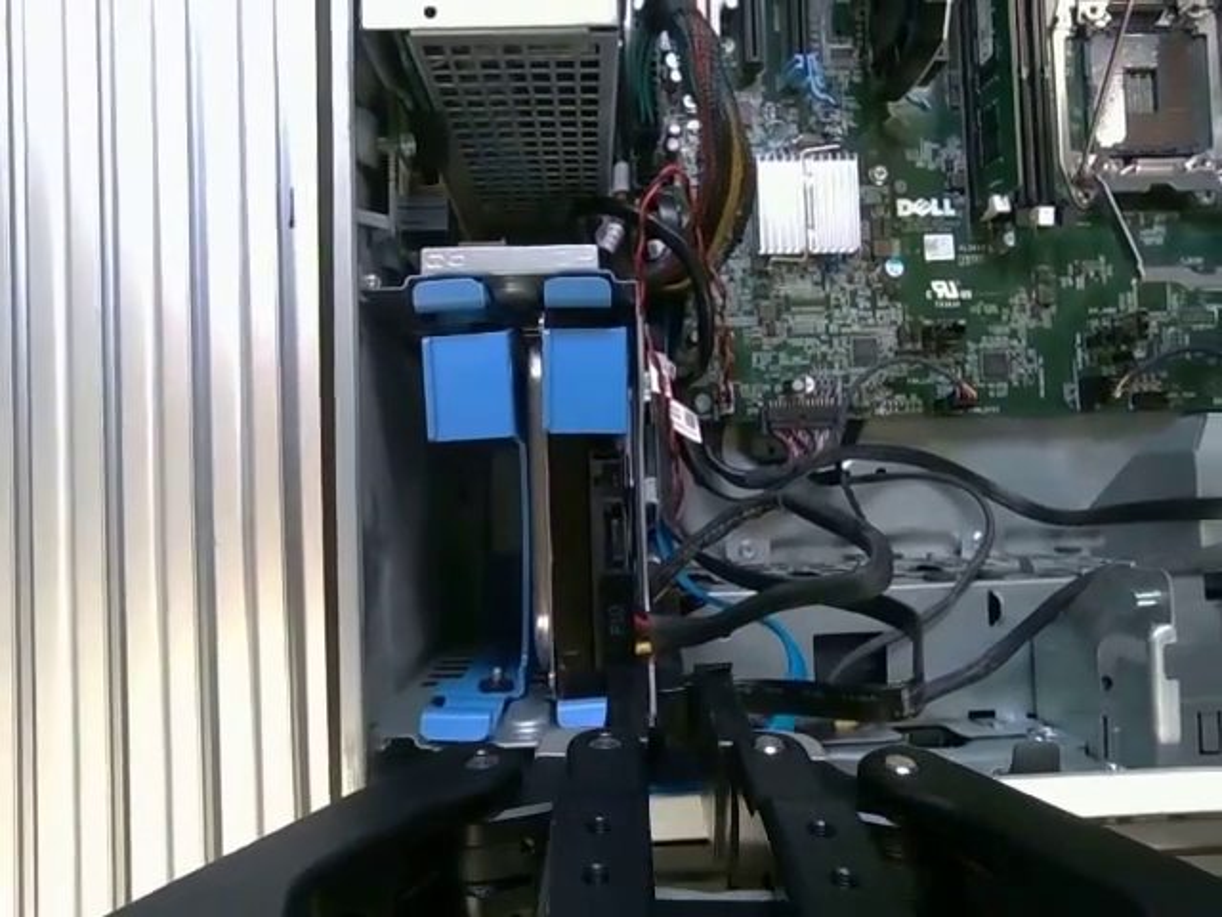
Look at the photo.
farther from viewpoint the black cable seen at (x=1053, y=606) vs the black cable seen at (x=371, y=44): The black cable seen at (x=1053, y=606)
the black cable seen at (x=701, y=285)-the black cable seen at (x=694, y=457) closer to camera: The black cable seen at (x=701, y=285)
